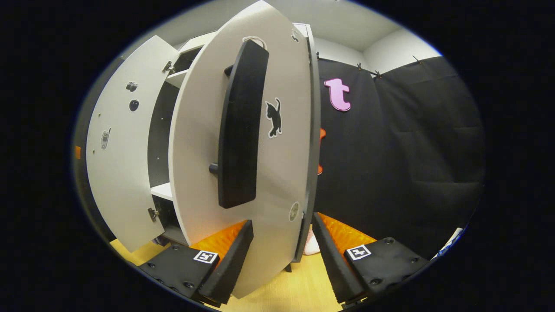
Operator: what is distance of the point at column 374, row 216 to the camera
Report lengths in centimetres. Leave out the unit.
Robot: 85.7
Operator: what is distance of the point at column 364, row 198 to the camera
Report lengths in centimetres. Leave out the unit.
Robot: 86.9
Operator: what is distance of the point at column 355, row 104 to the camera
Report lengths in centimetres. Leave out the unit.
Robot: 86.3
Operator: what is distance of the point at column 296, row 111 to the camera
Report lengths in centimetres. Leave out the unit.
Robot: 25.3
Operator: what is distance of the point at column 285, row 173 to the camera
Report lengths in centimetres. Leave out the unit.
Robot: 24.0
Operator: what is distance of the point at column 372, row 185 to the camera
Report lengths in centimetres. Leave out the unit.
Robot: 86.5
